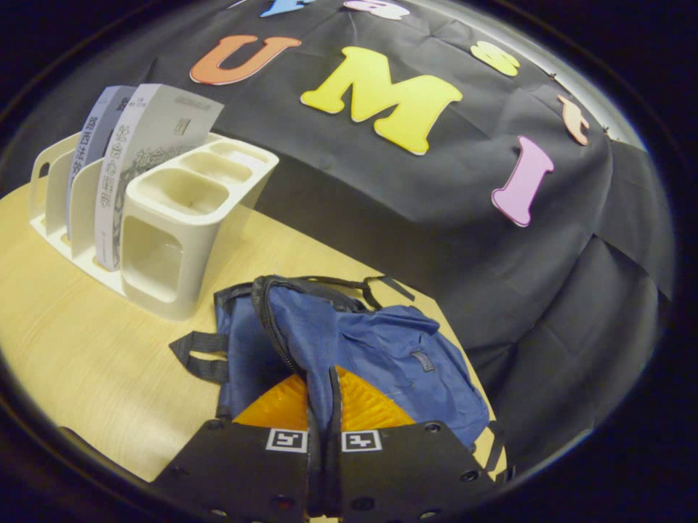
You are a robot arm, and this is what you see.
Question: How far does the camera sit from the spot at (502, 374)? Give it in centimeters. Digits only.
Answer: 62.9

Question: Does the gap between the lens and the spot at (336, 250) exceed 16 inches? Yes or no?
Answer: yes

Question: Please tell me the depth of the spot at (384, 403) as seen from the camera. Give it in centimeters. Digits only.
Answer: 9.2

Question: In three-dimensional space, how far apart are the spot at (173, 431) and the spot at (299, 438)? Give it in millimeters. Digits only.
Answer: 165

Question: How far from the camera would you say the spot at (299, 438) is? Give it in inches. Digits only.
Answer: 2.3

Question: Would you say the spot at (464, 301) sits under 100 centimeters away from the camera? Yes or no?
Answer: yes

